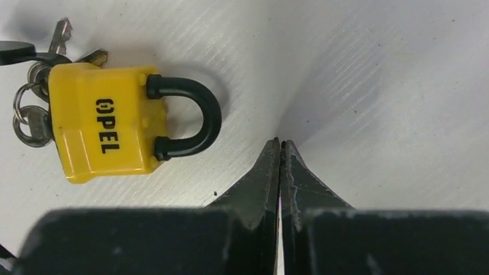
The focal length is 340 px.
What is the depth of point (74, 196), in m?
0.177
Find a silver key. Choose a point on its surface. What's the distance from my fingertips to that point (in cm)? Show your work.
Where the fingertips would meet: pixel (279, 146), depth ~ 15.0 cm
Silver key: pixel (33, 112), depth ~ 14.7 cm
Forward = object depth - fingertip depth = 14.7 - 15.0 = -0.3 cm
Right of the fingertips ~ -10.6 cm
Down from the fingertips ~ -1.5 cm
Total distance = sqrt(forward**2 + right**2 + down**2) = sqrt((-0.3)**2 + (-10.6)**2 + (-1.5)**2) = 10.7 cm
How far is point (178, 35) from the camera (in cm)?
14.6
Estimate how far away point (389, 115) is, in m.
0.145
